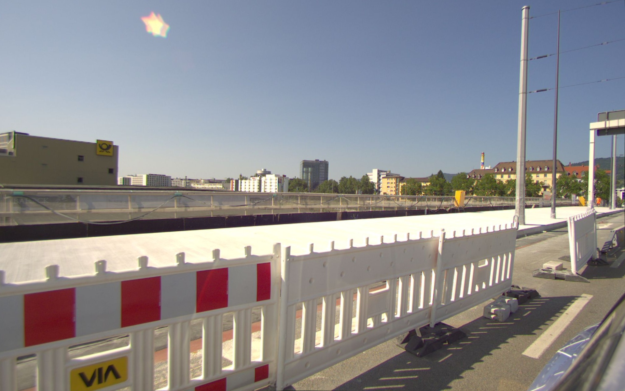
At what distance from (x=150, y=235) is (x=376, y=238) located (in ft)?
19.9

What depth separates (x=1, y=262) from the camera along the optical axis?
5386 millimetres

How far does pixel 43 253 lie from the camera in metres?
6.09

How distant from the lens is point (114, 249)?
660cm

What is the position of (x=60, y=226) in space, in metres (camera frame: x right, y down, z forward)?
(-6.17, 0.83, 8.05)

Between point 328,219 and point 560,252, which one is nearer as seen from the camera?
point 560,252

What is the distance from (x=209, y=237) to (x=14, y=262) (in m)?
3.81

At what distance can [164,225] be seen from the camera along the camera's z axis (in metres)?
9.65

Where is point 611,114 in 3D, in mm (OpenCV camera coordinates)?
(26485, -6485, 28194)

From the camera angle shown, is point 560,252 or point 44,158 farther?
point 44,158

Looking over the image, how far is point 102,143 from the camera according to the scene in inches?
3095

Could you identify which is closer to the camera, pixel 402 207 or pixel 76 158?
pixel 402 207

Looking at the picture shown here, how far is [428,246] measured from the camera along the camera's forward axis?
800 cm

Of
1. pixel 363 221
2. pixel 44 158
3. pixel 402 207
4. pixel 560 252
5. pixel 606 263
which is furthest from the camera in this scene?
pixel 44 158

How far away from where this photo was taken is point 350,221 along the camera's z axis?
42.7 ft

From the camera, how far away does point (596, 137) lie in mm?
28421

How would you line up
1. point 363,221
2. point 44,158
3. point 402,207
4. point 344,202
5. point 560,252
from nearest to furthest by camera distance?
point 560,252 < point 363,221 < point 344,202 < point 402,207 < point 44,158

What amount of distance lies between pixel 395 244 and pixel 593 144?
3124cm

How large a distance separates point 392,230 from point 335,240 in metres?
3.22

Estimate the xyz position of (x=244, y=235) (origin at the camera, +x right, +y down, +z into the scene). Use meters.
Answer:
(-1.76, 1.14, 8.89)

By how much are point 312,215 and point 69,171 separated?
82.1m

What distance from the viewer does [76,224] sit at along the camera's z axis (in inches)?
326

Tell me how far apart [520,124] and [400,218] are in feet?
22.4
